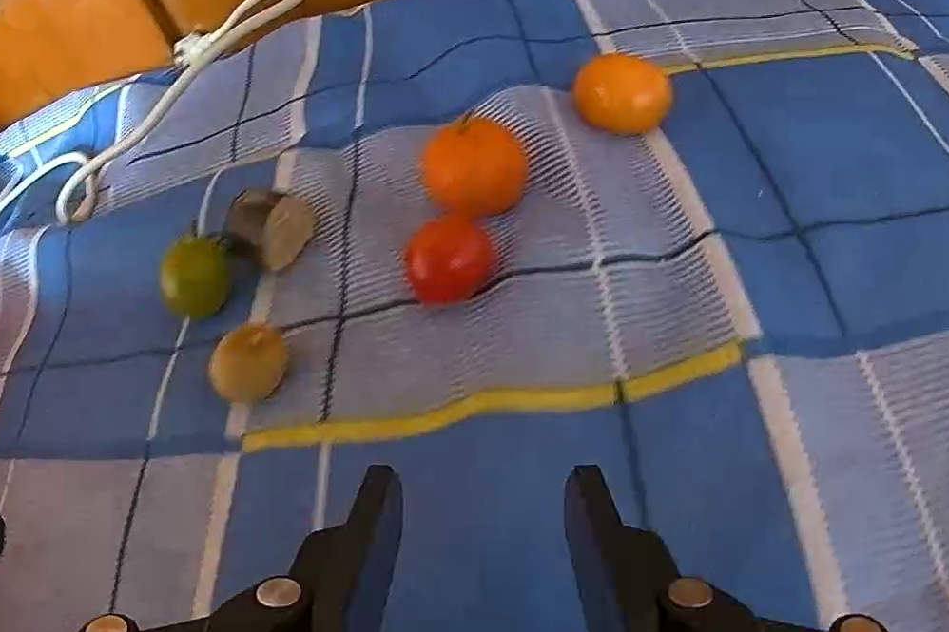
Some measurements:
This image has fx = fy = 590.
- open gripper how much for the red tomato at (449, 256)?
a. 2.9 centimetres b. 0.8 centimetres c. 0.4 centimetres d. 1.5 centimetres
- a.
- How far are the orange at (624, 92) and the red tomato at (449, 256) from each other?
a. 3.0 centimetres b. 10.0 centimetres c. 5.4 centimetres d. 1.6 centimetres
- b.
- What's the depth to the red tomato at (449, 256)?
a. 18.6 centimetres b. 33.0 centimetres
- a.
